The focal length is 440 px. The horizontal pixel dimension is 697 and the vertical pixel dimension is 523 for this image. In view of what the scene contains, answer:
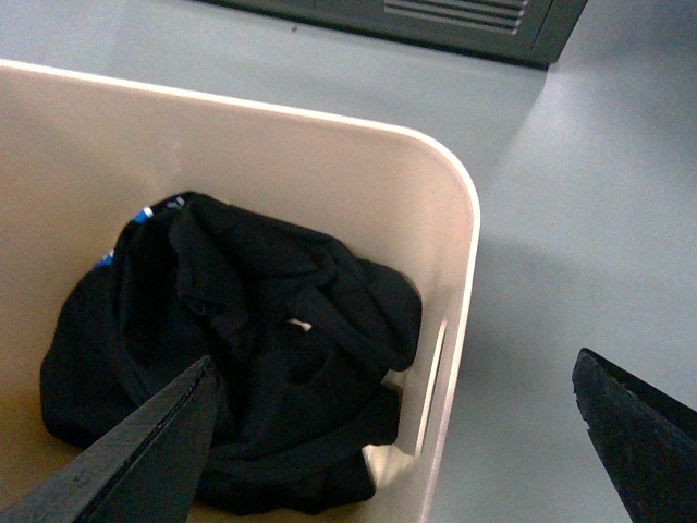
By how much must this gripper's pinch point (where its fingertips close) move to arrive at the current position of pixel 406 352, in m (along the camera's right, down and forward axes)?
(0.038, 0.045, 0.240)

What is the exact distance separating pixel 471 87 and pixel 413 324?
1.184ft

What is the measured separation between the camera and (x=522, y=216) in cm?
49.4

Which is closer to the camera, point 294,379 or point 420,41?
point 294,379

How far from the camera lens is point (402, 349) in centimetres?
34.4

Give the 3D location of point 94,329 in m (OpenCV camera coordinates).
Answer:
(-0.216, 0.053, 0.365)

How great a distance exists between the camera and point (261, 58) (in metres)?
0.596

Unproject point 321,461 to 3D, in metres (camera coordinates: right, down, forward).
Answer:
(-0.019, 0.136, 0.302)

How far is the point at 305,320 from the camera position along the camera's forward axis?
1.203 feet

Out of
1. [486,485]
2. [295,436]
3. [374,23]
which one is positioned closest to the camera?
[295,436]

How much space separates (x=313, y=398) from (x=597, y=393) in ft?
0.799

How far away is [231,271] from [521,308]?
30.1cm

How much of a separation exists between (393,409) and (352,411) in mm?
39

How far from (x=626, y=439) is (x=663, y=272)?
47.6 cm

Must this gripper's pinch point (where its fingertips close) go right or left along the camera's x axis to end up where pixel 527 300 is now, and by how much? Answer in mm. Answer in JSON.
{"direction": "right", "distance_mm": 183}

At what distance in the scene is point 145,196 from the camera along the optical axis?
40.5 cm

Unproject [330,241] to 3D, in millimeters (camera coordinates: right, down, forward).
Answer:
(-16, -22, 375)

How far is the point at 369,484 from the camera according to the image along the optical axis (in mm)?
350

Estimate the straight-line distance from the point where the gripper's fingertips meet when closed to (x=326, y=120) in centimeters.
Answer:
15.0

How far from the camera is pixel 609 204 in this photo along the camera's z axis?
0.490 m

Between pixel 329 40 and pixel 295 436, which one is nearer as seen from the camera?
pixel 295 436

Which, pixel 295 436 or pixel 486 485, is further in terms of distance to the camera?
pixel 486 485

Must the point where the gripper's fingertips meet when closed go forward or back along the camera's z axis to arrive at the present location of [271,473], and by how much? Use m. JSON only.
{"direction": "forward", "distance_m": 0.196}

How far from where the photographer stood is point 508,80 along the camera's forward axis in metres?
0.554

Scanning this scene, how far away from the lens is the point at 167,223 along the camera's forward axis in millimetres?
352

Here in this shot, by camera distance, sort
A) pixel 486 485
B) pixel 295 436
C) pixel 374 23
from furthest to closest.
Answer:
pixel 374 23, pixel 486 485, pixel 295 436

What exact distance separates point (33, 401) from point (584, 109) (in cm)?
65.7
